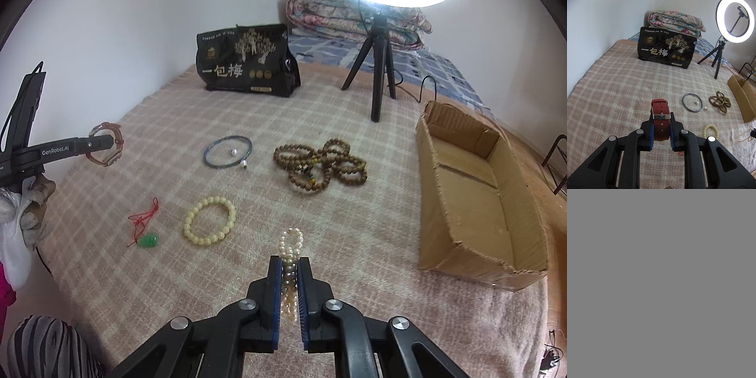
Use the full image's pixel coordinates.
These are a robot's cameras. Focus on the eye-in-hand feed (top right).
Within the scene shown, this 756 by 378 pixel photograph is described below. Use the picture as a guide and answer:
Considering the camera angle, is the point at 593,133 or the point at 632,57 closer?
the point at 593,133

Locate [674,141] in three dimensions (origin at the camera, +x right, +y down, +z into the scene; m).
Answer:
(0.011, 0.041, 0.070)

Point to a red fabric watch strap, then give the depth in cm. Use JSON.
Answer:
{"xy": [661, 114], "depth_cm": 10.2}

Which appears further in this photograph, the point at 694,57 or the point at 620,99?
the point at 694,57

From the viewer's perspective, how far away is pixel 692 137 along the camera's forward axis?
0.069 metres

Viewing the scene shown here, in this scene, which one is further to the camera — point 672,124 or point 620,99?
point 620,99

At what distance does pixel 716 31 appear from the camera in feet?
3.741

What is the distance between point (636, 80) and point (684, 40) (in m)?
0.243

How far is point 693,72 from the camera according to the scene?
0.384m

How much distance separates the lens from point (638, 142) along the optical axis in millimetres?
67

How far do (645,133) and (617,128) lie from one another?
145 millimetres

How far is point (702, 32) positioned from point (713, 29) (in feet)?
1.938

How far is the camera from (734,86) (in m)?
0.335

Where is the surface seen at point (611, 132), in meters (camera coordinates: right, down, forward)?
(-0.116, 0.089, 0.173)

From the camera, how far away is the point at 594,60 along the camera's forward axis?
12.27 inches

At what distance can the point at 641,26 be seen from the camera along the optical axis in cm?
80.7

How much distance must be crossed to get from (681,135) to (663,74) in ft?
0.920

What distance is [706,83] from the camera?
13.75 inches
